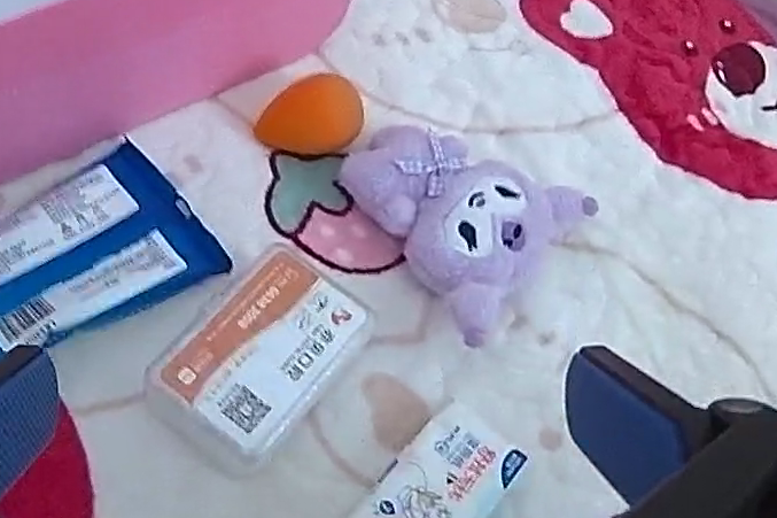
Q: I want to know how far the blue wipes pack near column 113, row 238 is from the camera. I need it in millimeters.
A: Its depth is about 371mm.
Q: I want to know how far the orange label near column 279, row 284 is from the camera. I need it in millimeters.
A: Its depth is about 357mm.
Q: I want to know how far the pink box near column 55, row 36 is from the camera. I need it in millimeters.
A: Its depth is about 324mm.
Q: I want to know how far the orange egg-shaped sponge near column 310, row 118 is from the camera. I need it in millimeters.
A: Its depth is about 410mm.
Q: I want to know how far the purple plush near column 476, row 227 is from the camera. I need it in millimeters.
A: Its depth is about 380mm.
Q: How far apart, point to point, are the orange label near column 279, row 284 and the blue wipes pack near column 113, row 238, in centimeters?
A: The distance is about 7.7cm.
